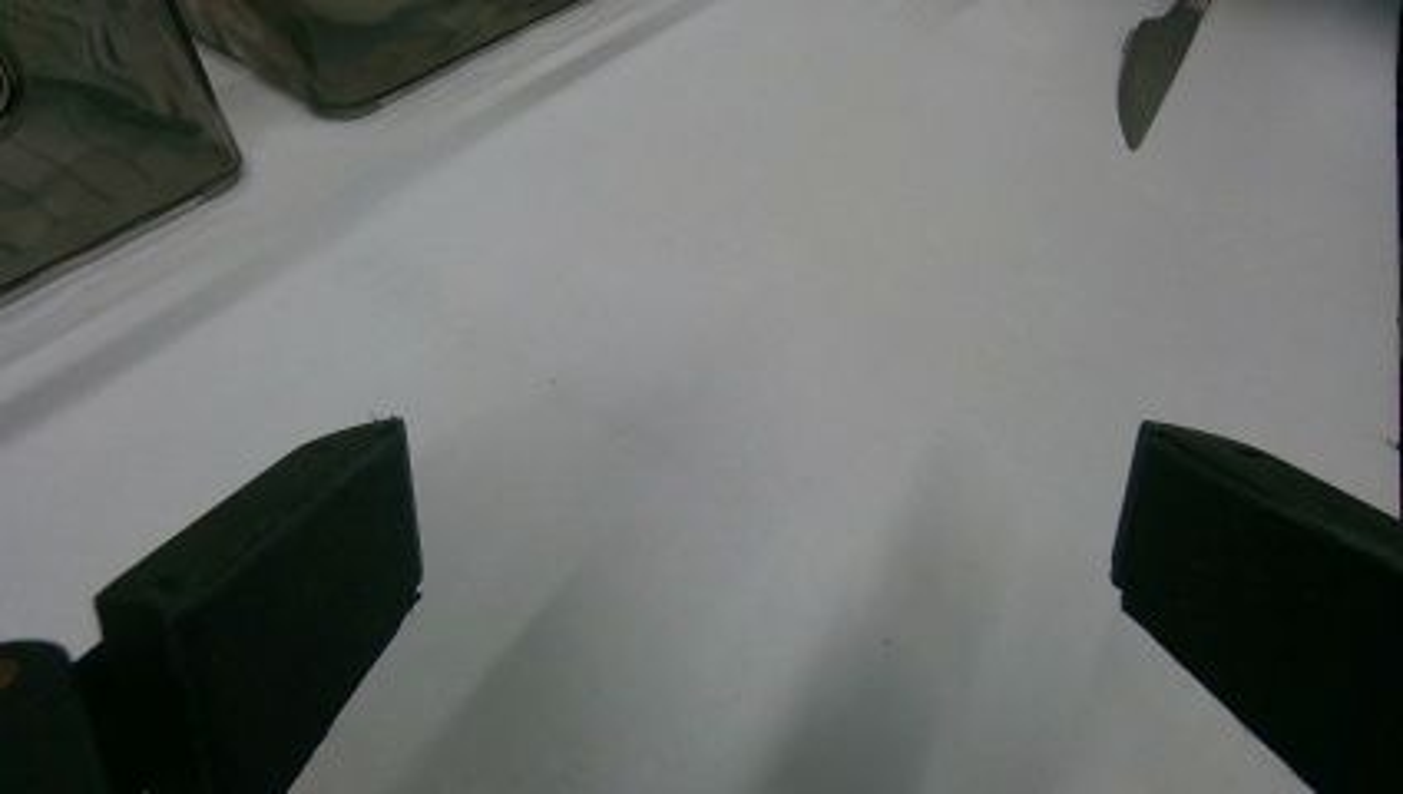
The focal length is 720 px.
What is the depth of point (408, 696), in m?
0.112
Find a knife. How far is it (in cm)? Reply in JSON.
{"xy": [1163, 38], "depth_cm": 28.8}
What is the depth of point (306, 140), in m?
0.187
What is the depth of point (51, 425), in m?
0.131
